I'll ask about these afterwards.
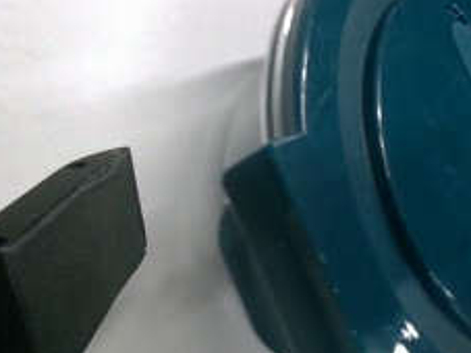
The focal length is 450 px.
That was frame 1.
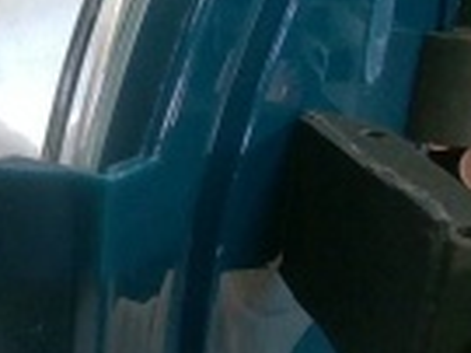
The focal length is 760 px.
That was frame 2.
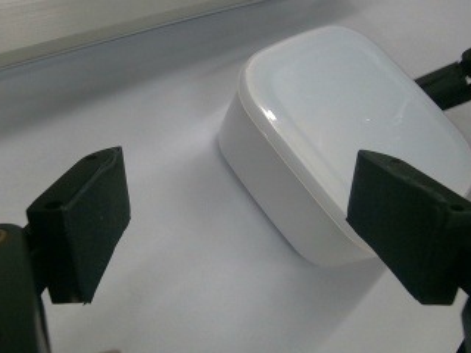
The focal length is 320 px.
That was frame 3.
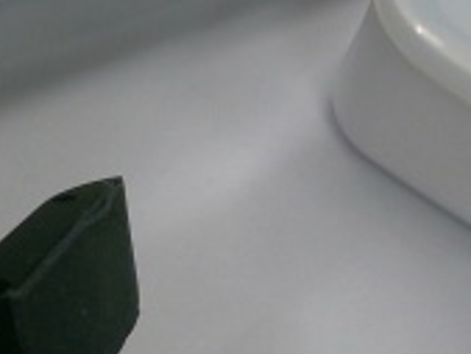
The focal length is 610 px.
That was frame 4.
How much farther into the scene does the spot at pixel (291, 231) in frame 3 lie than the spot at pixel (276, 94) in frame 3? 2.5 centimetres
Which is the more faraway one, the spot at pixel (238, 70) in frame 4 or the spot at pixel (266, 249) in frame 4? the spot at pixel (238, 70) in frame 4
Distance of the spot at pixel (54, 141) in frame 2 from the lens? 9.0 centimetres
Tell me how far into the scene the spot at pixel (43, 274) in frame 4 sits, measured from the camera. 7.7 centimetres
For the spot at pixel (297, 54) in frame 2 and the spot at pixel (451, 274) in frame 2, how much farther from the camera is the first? 2.8 centimetres
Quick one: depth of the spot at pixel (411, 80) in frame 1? 10.2 centimetres
